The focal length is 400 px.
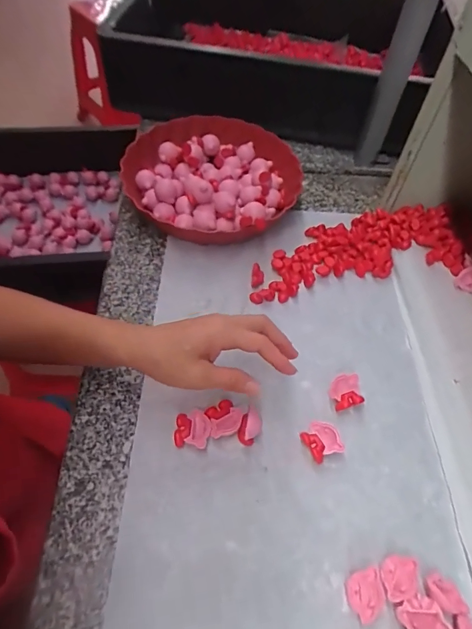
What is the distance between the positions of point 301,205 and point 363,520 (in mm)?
427

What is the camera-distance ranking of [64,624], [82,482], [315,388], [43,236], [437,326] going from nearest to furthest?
[64,624]
[82,482]
[315,388]
[437,326]
[43,236]

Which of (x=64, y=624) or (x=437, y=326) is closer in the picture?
(x=64, y=624)

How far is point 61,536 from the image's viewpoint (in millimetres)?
335

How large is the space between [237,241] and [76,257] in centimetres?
30.9

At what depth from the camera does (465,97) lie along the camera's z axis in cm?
43.5

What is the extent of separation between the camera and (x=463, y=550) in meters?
0.350

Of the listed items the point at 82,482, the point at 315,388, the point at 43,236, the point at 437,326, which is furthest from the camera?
the point at 43,236

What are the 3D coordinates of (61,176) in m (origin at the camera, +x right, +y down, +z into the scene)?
(-0.406, -0.319, 0.930)

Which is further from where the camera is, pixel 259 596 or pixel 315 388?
pixel 315 388

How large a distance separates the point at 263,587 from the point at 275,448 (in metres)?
0.113

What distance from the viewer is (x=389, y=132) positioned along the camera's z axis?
0.622 metres

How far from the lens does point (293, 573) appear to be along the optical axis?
0.332 metres

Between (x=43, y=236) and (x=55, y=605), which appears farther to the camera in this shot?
(x=43, y=236)

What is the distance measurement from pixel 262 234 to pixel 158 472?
330mm

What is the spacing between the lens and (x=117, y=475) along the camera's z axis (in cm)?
36.5

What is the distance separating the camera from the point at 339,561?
1.103 feet

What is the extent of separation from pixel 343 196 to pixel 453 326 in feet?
0.862

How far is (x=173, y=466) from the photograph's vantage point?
1.215 feet

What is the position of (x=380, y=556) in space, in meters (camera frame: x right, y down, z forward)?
(0.122, 0.204, 0.339)

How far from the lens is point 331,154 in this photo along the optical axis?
683 mm

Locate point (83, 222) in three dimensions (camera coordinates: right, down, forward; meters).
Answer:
(-0.318, -0.192, 0.838)

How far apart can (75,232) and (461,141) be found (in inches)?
27.40
